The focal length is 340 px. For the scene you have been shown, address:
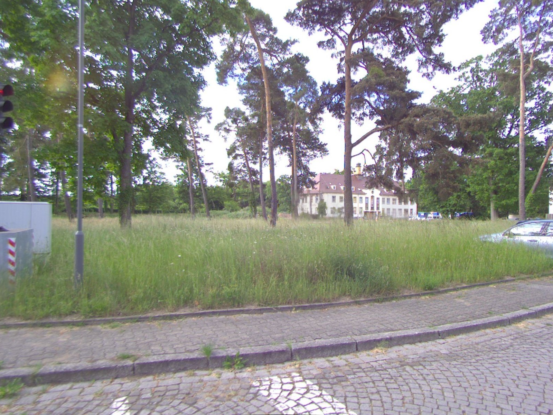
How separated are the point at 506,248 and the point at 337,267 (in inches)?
219

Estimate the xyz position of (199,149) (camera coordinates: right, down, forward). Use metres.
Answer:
(-12.74, -9.27, 56.88)

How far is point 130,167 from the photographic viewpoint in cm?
1988

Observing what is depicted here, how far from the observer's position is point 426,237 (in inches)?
288

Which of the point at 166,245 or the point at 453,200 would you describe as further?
the point at 453,200

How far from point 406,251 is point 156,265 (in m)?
5.19

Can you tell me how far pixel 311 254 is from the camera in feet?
21.4

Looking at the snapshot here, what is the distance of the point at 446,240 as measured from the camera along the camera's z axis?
8.06m

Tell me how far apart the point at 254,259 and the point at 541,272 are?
24.1ft

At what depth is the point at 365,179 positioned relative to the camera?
17739mm

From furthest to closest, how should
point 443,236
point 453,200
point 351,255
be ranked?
point 453,200
point 443,236
point 351,255

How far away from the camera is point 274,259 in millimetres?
6194

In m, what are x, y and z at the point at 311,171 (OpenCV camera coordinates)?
(6.10, -5.97, 58.45)

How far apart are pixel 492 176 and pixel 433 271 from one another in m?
57.2

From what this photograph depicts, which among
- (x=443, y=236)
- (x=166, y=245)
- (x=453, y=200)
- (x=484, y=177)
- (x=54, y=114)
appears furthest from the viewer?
(x=453, y=200)

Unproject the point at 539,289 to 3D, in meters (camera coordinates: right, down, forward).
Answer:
(5.21, 1.56, 6.65)

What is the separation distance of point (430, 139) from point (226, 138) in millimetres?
46782

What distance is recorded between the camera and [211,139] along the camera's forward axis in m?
55.7

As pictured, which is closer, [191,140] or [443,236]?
[443,236]

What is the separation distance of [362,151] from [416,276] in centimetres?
1195

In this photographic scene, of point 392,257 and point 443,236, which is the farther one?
point 443,236

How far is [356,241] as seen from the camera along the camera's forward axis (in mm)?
7653

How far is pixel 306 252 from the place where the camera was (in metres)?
6.50
